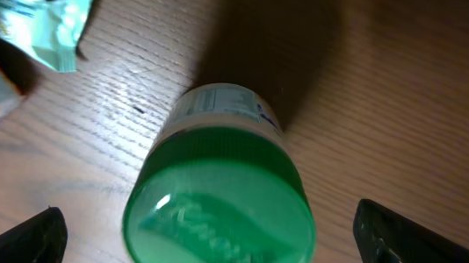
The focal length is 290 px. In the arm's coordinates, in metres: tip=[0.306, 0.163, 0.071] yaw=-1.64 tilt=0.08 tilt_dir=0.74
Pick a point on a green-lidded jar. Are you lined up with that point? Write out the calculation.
Green-lidded jar: at (219, 227)
Where the gripper would land: (203, 229)
Offset right in the image: about 0.005 m
Offset up in the image: about 0.003 m
Image right, in the arm's axes = (cos(yaw), sin(yaw)) = (cos(-1.64), sin(-1.64)) = (-0.069, -0.998)
Image up, in the arm's axes = (-sin(yaw), cos(yaw)) = (0.998, -0.069)
Move = offset right * image right + offset up * image up = 0.005 * (-0.069, -0.998) + 0.003 * (0.998, -0.069) = (0.003, -0.005) m
Target = tip + move = (0.306, 0.163) + (0.003, -0.005) = (0.309, 0.158) m
Length of the move = sqrt(0.003^2 + (-0.005)^2) = 0.006 m
Lined up (within 0.02 m)? 0.006 < 0.02, so yes
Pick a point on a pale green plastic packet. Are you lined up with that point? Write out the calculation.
Pale green plastic packet: at (39, 22)
Where the gripper would land: (203, 229)
Offset right in the image: about -0.083 m
Offset up in the image: about 0.063 m
Image right, in the arm's axes = (cos(yaw), sin(yaw)) = (cos(-1.64), sin(-1.64)) = (-0.069, -0.998)
Image up, in the arm's axes = (-sin(yaw), cos(yaw)) = (0.998, -0.069)
Move = offset right * image right + offset up * image up = -0.083 * (-0.069, -0.998) + 0.063 * (0.998, -0.069) = (0.069, 0.078) m
Target = tip + move = (0.306, 0.163) + (0.069, 0.078) = (0.375, 0.241) m
Length of the move = sqrt(0.069^2 + 0.078^2) = 0.104 m
Lined up (within 0.02 m)? 0.104 >= 0.02, so no
